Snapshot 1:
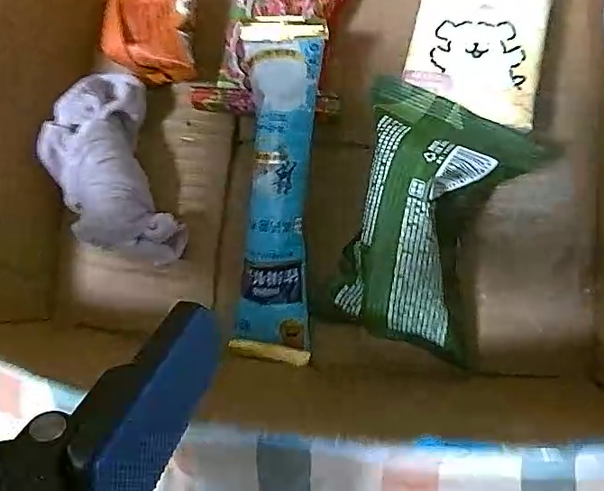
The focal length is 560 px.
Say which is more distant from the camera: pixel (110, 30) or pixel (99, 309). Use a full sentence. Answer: Of pixel (110, 30) and pixel (99, 309), the one with the larger depth is pixel (99, 309).
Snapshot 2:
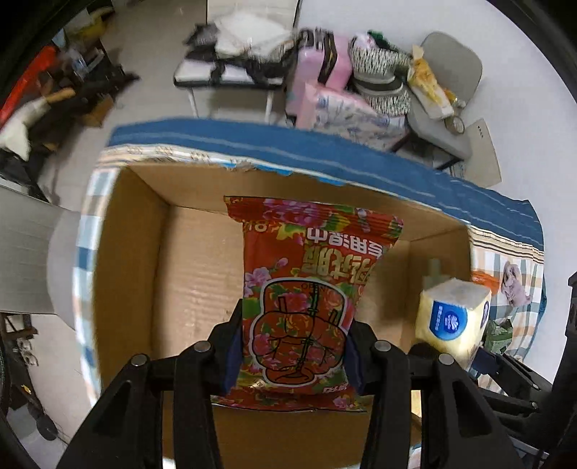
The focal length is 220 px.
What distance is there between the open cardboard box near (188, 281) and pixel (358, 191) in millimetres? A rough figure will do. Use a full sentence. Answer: Between the open cardboard box near (188, 281) and pixel (358, 191), the distance is 192 millimeters.
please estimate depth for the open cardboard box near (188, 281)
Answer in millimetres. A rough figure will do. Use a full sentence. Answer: As far as I can tell, the open cardboard box near (188, 281) is 221 millimeters from the camera.
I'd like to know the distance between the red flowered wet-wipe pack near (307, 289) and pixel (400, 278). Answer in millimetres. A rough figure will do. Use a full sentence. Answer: The estimated distance from pixel (400, 278) to the red flowered wet-wipe pack near (307, 289) is 223 millimeters.
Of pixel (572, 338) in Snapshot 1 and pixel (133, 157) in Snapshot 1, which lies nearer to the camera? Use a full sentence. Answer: Between pixel (572, 338) in Snapshot 1 and pixel (133, 157) in Snapshot 1, the one more in the foreground is pixel (572, 338) in Snapshot 1.
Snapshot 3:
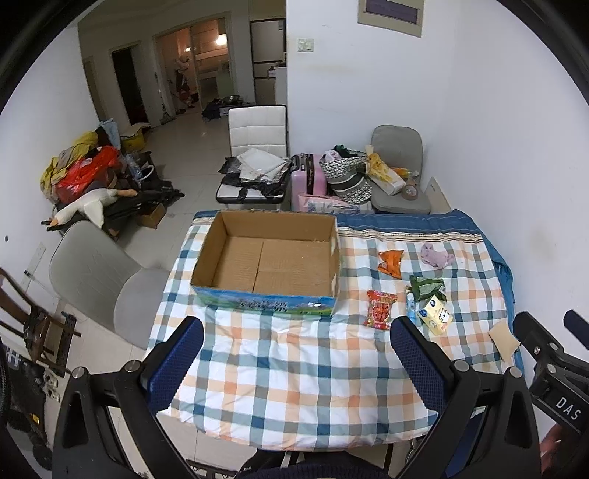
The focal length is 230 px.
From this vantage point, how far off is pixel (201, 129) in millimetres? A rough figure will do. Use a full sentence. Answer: The depth at pixel (201, 129) is 2966 millimeters.
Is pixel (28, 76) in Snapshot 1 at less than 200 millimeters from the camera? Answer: no
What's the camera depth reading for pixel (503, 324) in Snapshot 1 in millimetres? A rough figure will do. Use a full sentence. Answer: Measured from the camera, pixel (503, 324) in Snapshot 1 is 257 millimeters away.
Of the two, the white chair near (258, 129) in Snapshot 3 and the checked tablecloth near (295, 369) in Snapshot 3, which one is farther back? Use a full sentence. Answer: Checking the white chair near (258, 129) in Snapshot 3 against the checked tablecloth near (295, 369) in Snapshot 3, the farther from the camera turns out to be the white chair.
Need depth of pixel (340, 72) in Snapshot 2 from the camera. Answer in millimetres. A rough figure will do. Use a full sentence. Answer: Seen from the camera, pixel (340, 72) in Snapshot 2 lies at a depth of 650 millimeters.
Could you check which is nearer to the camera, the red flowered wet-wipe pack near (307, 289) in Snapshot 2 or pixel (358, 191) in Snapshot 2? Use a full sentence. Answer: Between pixel (358, 191) in Snapshot 2 and the red flowered wet-wipe pack near (307, 289) in Snapshot 2, the nearer to the camera turns out to be the red flowered wet-wipe pack near (307, 289) in Snapshot 2.
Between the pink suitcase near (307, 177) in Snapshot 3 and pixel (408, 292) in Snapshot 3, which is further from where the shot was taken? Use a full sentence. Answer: Between the pink suitcase near (307, 177) in Snapshot 3 and pixel (408, 292) in Snapshot 3, the one that lies farther from the camera is the pink suitcase near (307, 177) in Snapshot 3.
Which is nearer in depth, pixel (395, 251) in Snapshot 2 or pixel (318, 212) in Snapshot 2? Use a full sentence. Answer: When pixel (395, 251) in Snapshot 2 and pixel (318, 212) in Snapshot 2 are compared by distance to the camera, the closer is pixel (318, 212) in Snapshot 2.
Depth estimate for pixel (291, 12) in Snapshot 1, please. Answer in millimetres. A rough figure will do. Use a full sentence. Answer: Measured from the camera, pixel (291, 12) in Snapshot 1 is 276 millimeters away.
